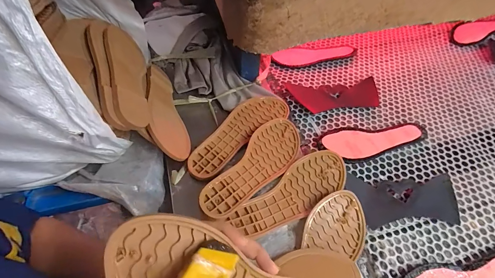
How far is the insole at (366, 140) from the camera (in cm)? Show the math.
Edges: (320, 141), (424, 133)
Physical size ≈ 21.3 cm
Size in pixels = √((424 - 320)² + (141 - 133)²) = 104 px
Focal length ≈ 260 px
Distance from the camera = focal length × physical size / size in pixels = 260 × 21.3 / 104 = 53.2 cm
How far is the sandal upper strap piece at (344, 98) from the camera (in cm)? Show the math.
Edges: (293, 97), (378, 91)
Physical size ≈ 19.4 cm
Size in pixels = √((378 - 293)² + (97 - 91)²) = 85 px
Distance from the camera = focal length × physical size / size in pixels = 260 × 19.4 / 85 = 59.3 cm
